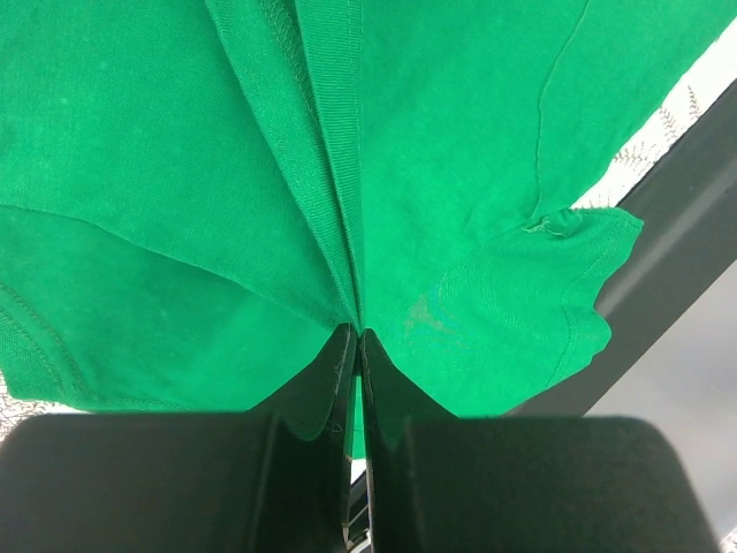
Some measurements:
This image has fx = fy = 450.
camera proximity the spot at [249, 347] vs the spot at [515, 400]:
The spot at [249, 347]
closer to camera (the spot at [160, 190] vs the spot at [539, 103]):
The spot at [160, 190]
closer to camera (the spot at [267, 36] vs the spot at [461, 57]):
The spot at [267, 36]
